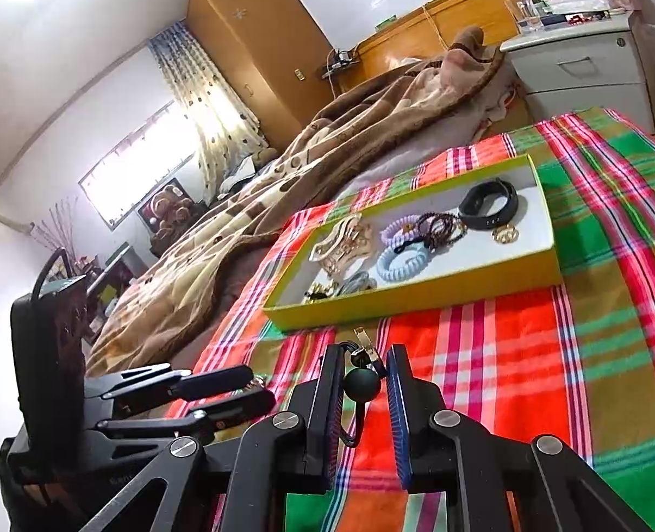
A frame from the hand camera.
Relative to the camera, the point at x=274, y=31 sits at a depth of 183.5 centimeters.
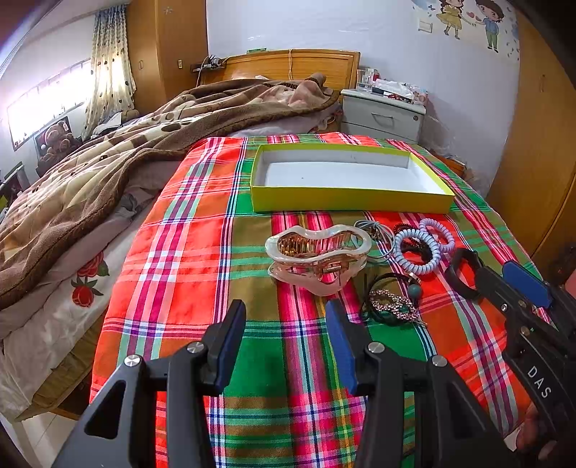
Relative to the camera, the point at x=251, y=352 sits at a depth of 14.3 centimeters.
